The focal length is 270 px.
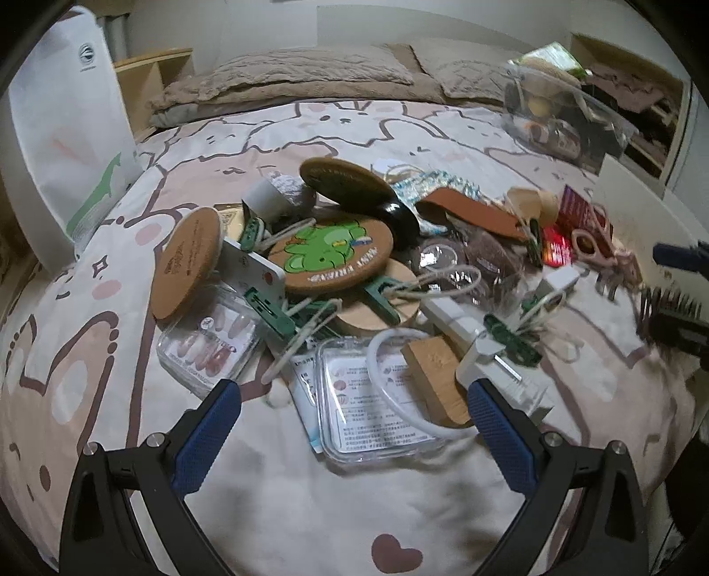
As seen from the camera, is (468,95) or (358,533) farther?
(468,95)

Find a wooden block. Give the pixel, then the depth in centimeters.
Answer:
[436,375], 14.2 centimeters

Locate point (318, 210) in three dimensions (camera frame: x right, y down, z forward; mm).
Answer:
(-33, -94, 260)

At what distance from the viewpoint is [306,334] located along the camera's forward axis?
0.518 ft

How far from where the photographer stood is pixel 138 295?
0.646ft

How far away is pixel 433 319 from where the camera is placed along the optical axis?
6.65 inches

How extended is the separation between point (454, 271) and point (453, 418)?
10.7 centimetres

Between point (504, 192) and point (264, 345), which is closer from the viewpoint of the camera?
point (264, 345)

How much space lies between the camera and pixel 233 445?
132 millimetres

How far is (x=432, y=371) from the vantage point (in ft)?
0.47

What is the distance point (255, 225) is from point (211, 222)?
0.04 metres

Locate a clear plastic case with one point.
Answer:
(377,408)

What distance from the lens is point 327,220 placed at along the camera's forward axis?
0.759 ft

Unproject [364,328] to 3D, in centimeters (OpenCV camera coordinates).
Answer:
(0.7, 1.6, 17.0)

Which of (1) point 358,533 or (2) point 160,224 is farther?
(2) point 160,224

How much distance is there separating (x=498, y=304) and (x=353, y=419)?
129mm

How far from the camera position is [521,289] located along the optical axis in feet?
0.65

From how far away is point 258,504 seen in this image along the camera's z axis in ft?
0.36

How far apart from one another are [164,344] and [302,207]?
0.578ft
